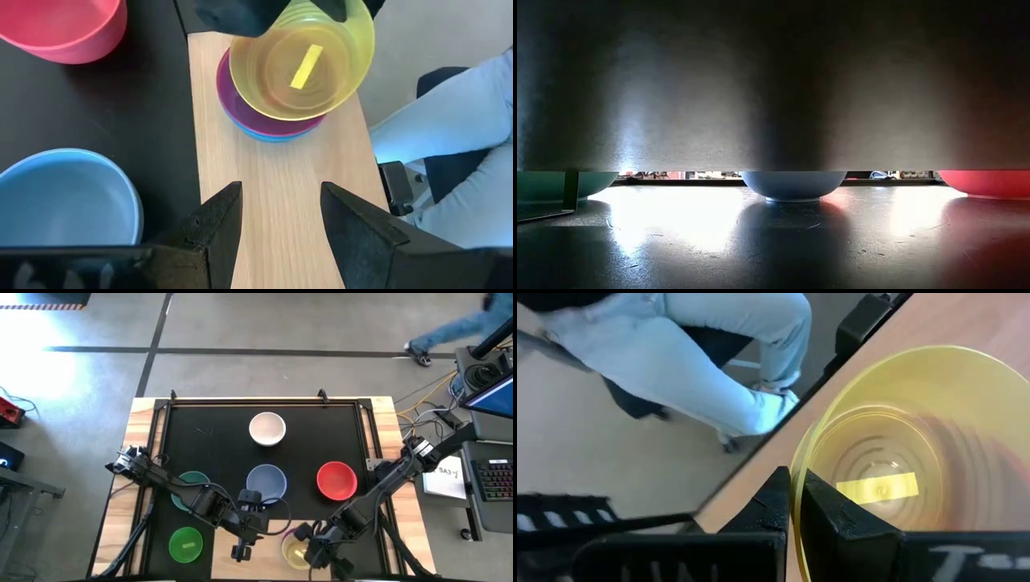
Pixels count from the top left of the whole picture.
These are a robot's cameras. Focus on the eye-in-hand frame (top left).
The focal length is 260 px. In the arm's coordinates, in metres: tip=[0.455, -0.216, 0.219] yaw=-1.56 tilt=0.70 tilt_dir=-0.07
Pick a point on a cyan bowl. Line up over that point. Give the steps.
Cyan bowl: at (269, 136)
Going straight down, the gripper lands at: (258, 221)
Error right in the image ≈ 0.010 m
Error up in the image ≈ 0.082 m
Image right, in the arm's axes = (cos(yaw), sin(yaw)) = (cos(-1.56), sin(-1.56)) = (0.011, -1.000)
Image up, in the arm's axes = (-sin(yaw), cos(yaw)) = (1.000, 0.011)
Move = error right · image right + error up · image up = 0.010 · (0.011, -1.000) + 0.082 · (1.000, 0.011) = (0.082, -0.009) m
New position = tip + move = (0.455, -0.216) + (0.082, -0.009) = (0.537, -0.225) m
Distance to move = √(0.082² + (-0.009)²) = 0.082 m
Lined up before moving (within 0.02 m)? 0.082 ≥ 0.02, so no
